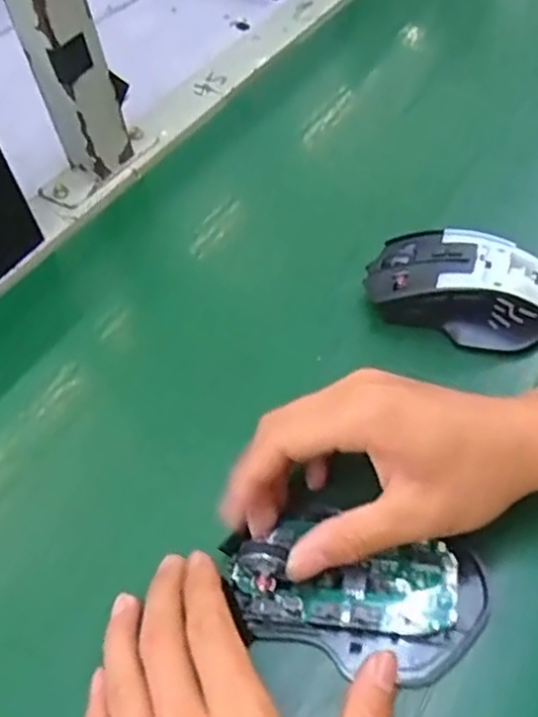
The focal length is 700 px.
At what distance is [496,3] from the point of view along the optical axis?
1.12 m

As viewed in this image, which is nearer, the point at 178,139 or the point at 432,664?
the point at 432,664

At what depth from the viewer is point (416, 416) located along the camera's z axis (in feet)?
0.95

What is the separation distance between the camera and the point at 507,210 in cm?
155.8

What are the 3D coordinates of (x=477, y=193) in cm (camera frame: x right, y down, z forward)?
(45.2, -36.0, 148.0)

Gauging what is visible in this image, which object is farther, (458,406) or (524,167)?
(524,167)

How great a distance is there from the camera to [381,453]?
0.956ft

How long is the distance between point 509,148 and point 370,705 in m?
1.39

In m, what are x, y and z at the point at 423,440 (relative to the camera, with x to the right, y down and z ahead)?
(0.064, 0.034, 0.288)

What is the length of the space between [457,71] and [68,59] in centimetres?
95.5

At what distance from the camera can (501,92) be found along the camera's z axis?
130.0 centimetres

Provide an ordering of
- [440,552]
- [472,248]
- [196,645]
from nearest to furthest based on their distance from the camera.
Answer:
[196,645] < [440,552] < [472,248]

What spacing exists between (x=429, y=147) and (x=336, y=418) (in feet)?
4.00

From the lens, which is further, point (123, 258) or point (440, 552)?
point (123, 258)

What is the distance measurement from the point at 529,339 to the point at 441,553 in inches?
5.53

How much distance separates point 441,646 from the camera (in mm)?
299

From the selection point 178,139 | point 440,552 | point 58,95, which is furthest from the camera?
point 178,139

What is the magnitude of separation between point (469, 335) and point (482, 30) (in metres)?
0.96

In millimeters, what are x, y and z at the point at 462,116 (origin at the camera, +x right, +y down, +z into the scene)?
(377, -474, 1325)

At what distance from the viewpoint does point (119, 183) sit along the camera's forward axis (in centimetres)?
53.4

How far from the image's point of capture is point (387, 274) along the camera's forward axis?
413 millimetres

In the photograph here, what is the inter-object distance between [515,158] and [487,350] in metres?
1.23

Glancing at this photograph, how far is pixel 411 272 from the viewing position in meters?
0.40
